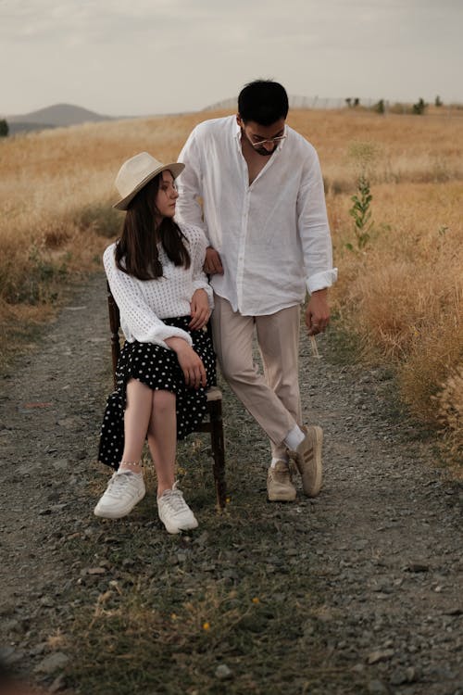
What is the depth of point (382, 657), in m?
2.908
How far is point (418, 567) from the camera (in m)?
3.570
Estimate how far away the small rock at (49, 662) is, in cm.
292.6
